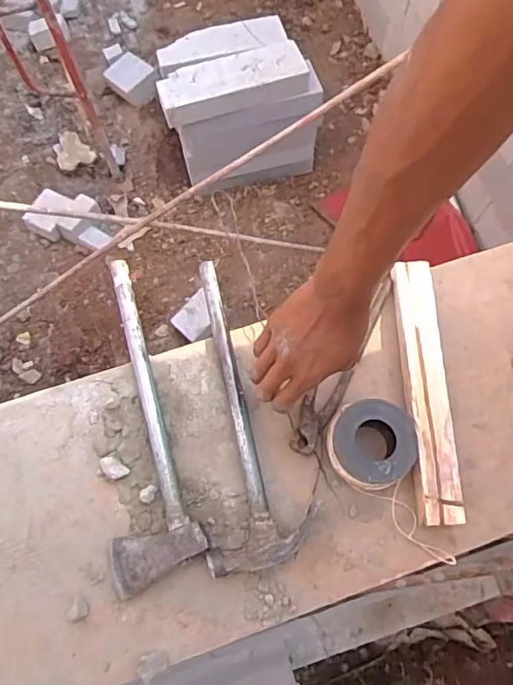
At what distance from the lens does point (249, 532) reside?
21.05 inches

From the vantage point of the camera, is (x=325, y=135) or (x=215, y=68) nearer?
(x=215, y=68)

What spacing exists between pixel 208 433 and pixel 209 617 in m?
0.18

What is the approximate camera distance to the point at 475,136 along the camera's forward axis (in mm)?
295

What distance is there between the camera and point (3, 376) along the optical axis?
2.42 m

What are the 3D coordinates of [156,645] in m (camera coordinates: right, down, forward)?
(-0.097, 0.293, 0.519)

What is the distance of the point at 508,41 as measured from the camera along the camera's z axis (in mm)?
235

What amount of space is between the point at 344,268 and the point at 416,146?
0.461 feet

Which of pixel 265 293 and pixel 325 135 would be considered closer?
pixel 265 293

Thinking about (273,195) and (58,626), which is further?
(273,195)

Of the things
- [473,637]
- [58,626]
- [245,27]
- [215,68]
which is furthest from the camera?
[245,27]

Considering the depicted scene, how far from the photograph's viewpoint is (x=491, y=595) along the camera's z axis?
1819 millimetres

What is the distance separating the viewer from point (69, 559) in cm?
54.0

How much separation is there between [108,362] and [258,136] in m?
1.18

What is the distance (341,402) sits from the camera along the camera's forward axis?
23.07 inches

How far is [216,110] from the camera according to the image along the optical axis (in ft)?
7.11

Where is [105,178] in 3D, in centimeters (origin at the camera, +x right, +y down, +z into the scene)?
(-76.6, -83.2, 272.5)

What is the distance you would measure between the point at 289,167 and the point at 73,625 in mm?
2339

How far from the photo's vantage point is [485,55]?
0.24 m

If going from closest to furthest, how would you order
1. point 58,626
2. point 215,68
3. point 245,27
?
point 58,626 < point 215,68 < point 245,27

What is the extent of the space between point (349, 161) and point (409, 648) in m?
2.20

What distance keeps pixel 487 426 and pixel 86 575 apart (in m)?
0.45

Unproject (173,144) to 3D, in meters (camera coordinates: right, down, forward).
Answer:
(-0.413, -0.988, 2.674)
